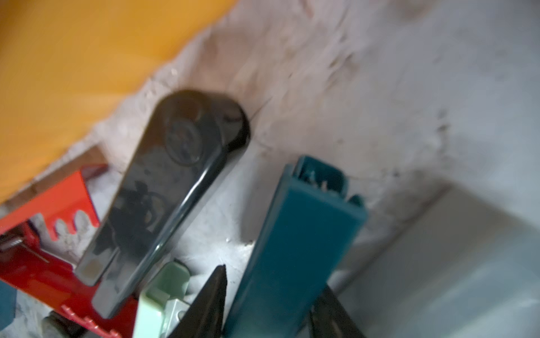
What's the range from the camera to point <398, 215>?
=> Around 82 mm
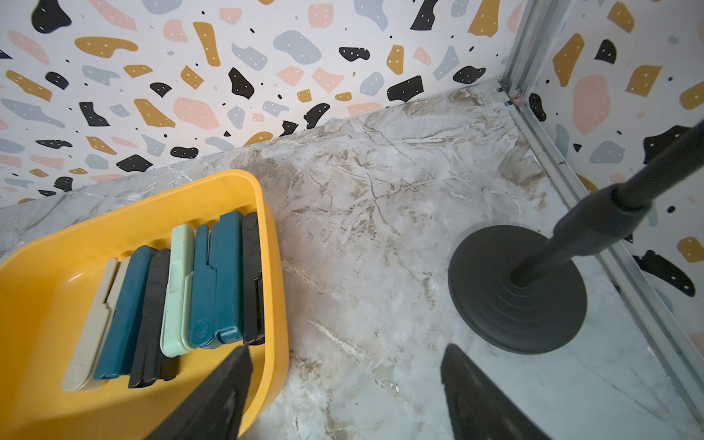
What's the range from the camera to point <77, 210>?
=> Around 429 mm
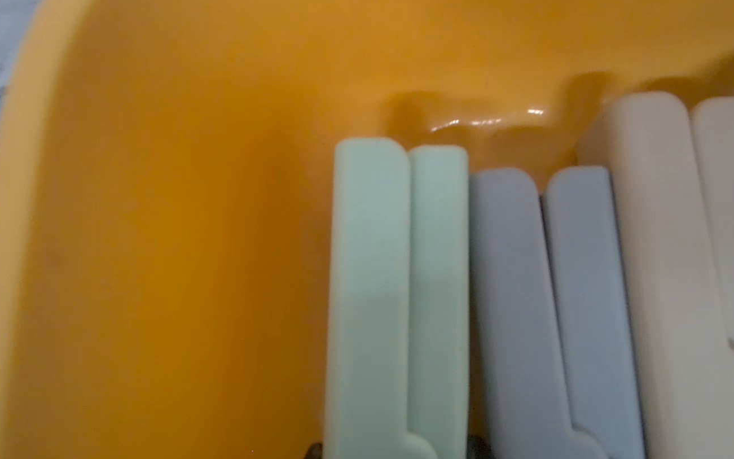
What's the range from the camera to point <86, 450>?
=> Around 62 mm
